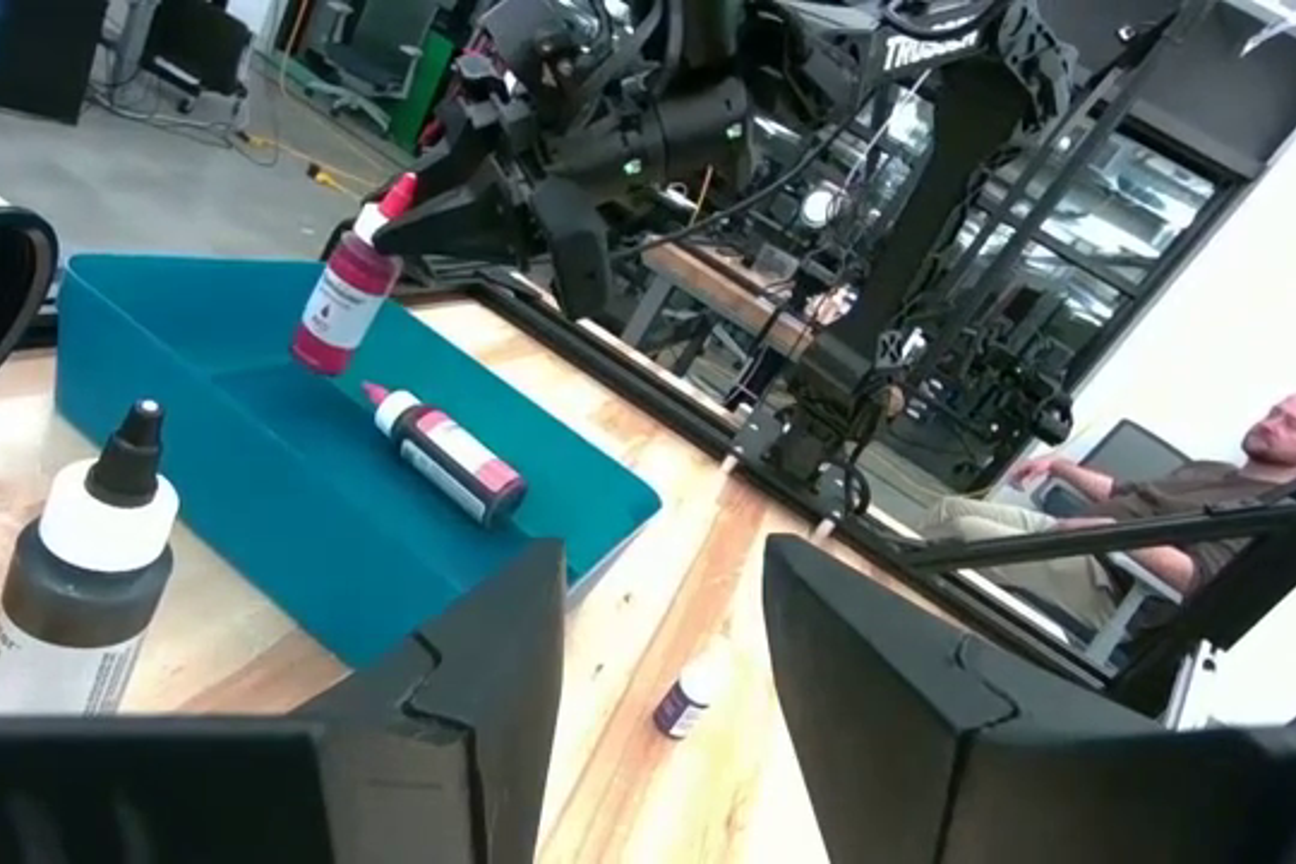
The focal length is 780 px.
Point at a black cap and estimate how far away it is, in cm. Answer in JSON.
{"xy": [123, 476], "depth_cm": 17.7}
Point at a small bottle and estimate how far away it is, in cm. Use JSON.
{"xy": [92, 562], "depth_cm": 17.9}
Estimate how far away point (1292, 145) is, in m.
3.454
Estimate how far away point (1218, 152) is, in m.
3.592
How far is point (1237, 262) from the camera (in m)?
3.518
